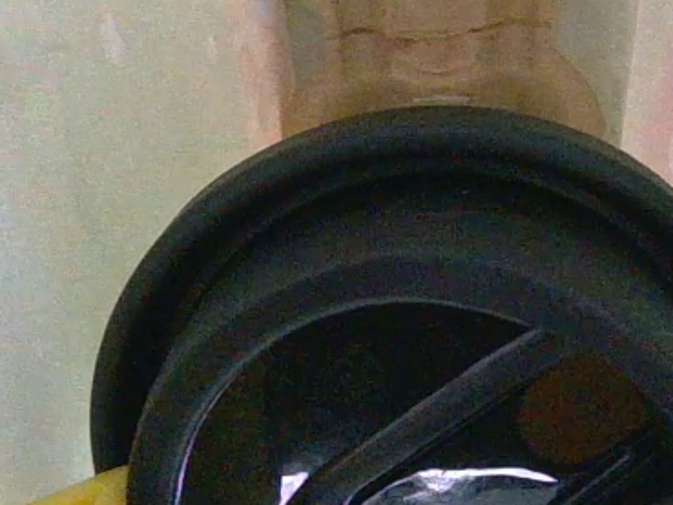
Question: camera to point (369, 361) distance pls
Answer: 8.0 centimetres

Question: camera to point (447, 177) distance pls
Answer: 8.3 centimetres

Question: camera to point (340, 310) distance pls
Answer: 7.2 centimetres

Question: camera to point (504, 436) distance pls
Answer: 8.0 centimetres

Question: camera to point (482, 248) distance pls
Answer: 7.1 centimetres

Question: camera to point (243, 398) distance pls
Answer: 8.1 centimetres

